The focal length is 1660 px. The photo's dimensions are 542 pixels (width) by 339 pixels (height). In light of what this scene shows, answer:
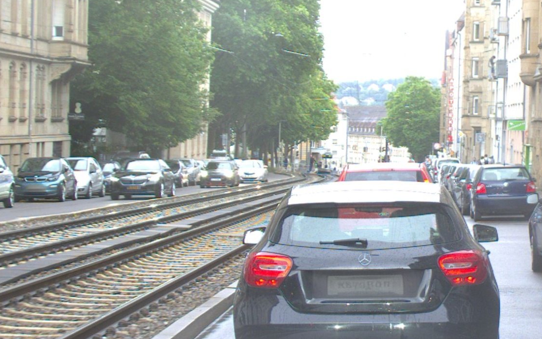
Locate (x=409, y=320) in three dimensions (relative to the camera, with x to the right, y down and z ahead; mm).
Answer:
(857, 928, 10262)

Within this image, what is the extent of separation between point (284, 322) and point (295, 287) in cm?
23

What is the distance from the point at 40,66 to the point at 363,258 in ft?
210

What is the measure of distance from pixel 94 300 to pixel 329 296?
9.09 meters

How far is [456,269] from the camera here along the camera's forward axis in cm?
1035

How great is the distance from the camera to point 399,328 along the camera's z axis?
33.5 ft

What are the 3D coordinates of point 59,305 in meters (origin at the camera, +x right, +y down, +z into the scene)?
(-2.28, 1.46, 18.10)

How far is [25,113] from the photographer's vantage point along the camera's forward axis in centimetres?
7052

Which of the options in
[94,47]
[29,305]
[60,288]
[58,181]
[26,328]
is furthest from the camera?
[94,47]

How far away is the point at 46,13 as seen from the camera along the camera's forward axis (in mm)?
73511

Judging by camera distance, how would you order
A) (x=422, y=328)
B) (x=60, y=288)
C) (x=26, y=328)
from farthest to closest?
(x=60, y=288)
(x=26, y=328)
(x=422, y=328)

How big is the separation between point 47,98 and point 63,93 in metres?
3.50

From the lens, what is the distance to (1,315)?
16.6 meters

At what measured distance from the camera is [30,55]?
70963 millimetres

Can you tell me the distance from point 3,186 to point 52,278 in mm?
26953

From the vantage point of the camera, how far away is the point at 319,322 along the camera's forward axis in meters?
10.3

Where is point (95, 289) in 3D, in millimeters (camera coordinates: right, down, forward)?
(-2148, 1459, 20503)

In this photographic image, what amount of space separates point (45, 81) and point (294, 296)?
212 ft

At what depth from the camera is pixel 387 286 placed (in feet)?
33.7

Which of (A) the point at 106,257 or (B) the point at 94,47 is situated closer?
(A) the point at 106,257

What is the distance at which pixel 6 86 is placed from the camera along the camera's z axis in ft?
221

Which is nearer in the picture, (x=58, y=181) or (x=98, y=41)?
(x=58, y=181)

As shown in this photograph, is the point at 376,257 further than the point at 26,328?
No
